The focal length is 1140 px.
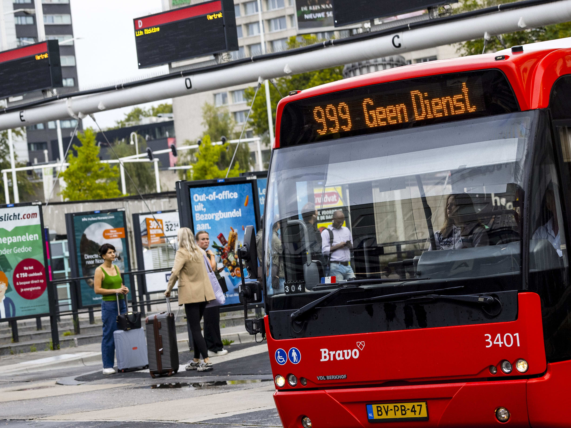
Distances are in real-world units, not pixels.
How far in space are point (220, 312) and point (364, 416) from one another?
1530 centimetres

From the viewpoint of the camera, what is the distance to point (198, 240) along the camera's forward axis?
17.2 meters

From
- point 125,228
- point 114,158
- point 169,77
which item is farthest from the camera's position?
point 114,158

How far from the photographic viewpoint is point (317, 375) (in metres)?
8.04

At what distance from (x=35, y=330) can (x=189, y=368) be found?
12631 millimetres

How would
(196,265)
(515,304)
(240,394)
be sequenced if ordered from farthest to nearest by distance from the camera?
(196,265), (240,394), (515,304)

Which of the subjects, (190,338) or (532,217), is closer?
(532,217)

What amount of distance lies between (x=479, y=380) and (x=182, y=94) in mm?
17243

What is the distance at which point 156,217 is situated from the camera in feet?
105

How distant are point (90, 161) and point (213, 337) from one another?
4616 centimetres

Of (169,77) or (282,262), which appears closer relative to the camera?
(282,262)

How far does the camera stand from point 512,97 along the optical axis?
24.9ft

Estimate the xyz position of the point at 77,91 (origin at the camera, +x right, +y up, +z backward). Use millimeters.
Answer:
(-4488, 2651, -24681)

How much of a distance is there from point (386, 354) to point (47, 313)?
54.3 ft

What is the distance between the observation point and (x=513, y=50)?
776cm

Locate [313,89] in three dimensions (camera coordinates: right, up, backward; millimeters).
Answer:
(213, 941, -8622)

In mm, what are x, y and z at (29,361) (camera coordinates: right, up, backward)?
(-4963, -2865, -22138)

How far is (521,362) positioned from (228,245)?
542 inches

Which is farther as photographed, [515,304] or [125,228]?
[125,228]

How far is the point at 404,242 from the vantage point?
7662 millimetres

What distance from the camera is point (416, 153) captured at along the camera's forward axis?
7.83m

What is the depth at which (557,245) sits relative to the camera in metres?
7.38

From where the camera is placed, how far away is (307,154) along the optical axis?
8363 millimetres
